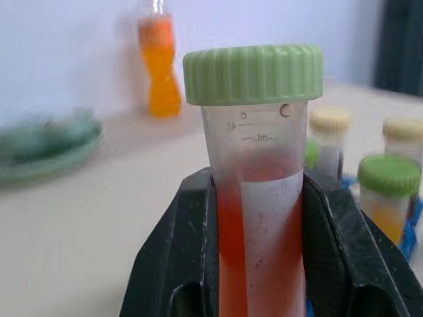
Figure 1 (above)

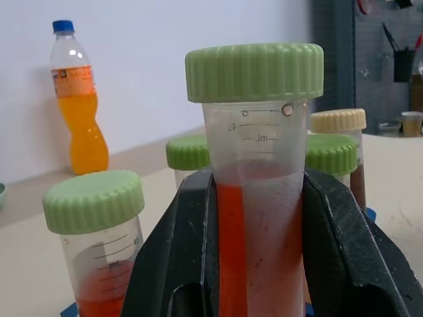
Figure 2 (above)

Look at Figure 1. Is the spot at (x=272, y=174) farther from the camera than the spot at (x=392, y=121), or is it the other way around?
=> The spot at (x=392, y=121)
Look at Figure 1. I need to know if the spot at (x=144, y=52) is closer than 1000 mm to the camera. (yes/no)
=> Yes
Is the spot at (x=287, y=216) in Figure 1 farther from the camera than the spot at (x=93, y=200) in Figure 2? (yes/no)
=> No
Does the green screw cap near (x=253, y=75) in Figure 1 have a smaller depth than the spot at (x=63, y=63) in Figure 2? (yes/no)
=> Yes
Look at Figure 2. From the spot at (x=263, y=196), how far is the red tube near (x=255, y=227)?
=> 8 mm
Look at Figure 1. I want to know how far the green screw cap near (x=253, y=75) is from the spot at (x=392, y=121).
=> 230 mm
